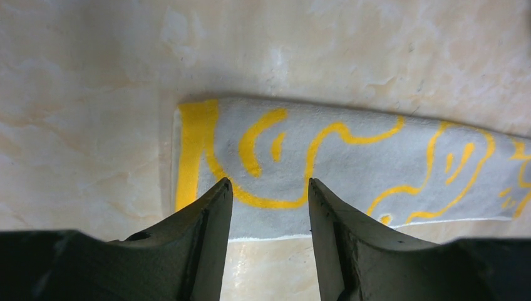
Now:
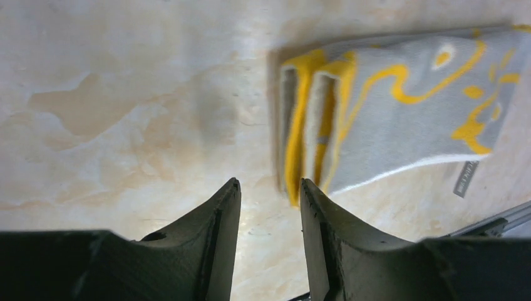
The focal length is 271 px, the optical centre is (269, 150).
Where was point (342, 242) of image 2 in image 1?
on the gripper
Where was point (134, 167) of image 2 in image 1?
hidden
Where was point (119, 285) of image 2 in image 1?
on the gripper
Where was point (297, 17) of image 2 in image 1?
[355, 99]
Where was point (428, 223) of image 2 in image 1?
hidden
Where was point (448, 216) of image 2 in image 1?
hidden
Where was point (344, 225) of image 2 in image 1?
on the gripper
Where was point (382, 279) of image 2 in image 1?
on the gripper
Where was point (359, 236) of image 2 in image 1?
on the gripper
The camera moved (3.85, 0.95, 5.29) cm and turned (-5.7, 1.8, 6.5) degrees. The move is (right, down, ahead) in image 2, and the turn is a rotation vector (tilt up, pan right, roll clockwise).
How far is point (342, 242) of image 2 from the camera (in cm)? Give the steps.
Match in image 1: it moves with the camera, so can't triangulate
Estimated depth ≈ 6.5 cm
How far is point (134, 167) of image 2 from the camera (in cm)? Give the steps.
Match in image 1: hidden, so can't triangulate
Estimated depth ≈ 15.6 cm
